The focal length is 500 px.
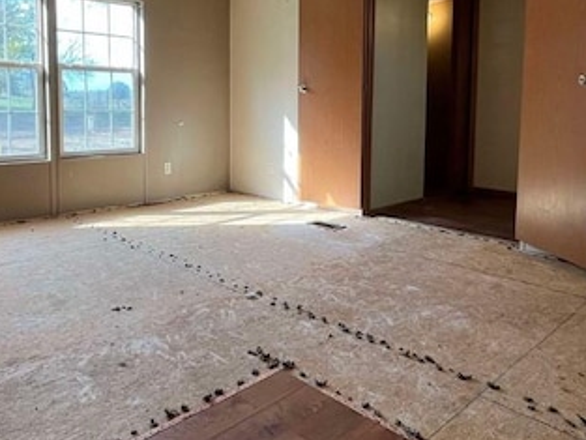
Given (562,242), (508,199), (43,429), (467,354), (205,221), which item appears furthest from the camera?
(508,199)

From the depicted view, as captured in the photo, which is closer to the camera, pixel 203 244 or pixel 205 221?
pixel 203 244

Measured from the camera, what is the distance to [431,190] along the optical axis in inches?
226

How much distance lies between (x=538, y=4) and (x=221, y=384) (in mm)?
3022

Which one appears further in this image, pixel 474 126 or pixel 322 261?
pixel 474 126

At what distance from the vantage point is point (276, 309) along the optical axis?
100 inches

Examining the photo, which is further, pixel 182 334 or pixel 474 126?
pixel 474 126

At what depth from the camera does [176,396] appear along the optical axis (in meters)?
1.82

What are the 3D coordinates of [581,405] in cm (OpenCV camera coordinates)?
(96, 60, 188)

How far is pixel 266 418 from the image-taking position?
5.64 feet

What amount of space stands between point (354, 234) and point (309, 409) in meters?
2.26

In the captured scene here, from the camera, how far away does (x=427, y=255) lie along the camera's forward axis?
346 cm

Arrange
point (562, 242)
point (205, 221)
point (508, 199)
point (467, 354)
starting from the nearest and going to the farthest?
1. point (467, 354)
2. point (562, 242)
3. point (205, 221)
4. point (508, 199)

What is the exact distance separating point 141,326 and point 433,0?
200 inches

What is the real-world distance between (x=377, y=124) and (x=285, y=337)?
2.75 metres

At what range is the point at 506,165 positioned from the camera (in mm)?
5528

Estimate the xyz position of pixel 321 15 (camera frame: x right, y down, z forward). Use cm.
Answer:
(24, -188, 439)

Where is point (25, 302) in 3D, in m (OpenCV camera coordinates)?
(-1.36, 0.40, 2.54)

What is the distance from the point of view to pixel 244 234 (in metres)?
3.89

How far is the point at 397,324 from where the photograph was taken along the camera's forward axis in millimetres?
2423

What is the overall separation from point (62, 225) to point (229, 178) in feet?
6.89

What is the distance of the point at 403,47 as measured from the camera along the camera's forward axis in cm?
465

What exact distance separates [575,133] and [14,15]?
14.0 ft
